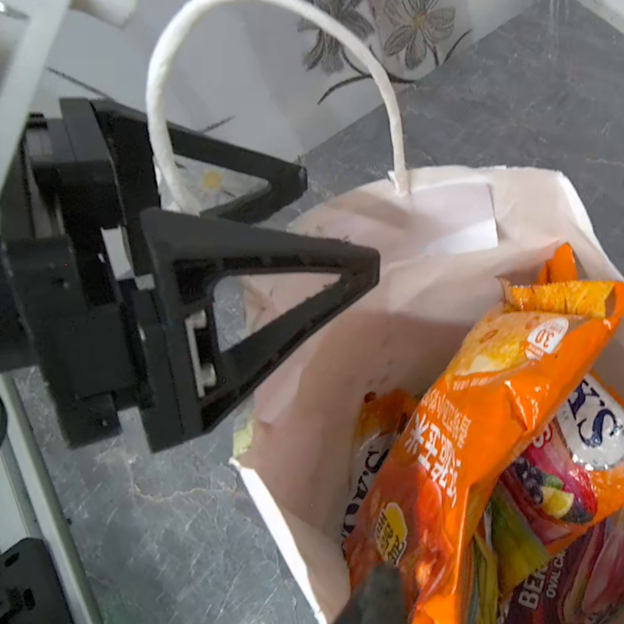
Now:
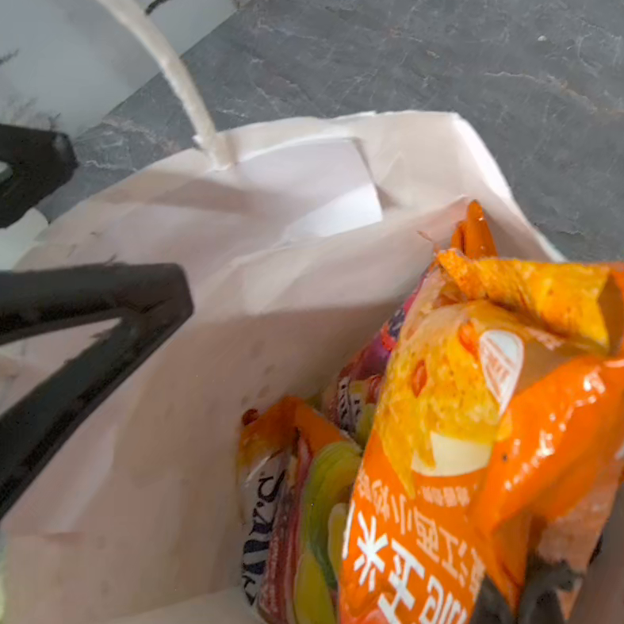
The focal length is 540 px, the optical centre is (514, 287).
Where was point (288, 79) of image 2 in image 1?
[423, 151]
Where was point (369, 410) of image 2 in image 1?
hidden
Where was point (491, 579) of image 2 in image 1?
moved
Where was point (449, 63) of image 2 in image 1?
[556, 148]
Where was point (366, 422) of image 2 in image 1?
hidden
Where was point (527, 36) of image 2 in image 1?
out of view
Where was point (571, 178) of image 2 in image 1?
out of view
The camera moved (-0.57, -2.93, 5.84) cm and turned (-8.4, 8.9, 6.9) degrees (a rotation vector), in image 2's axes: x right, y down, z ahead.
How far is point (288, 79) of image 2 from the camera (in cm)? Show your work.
Same point in image 1: (423, 151)
Lens distortion: small, but non-square pixels can throw off triangulation
Depth by eye ≈ 47.2 cm
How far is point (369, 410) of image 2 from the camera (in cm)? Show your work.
Same point in image 1: hidden, so can't triangulate
Depth by eye ≈ 24.4 cm
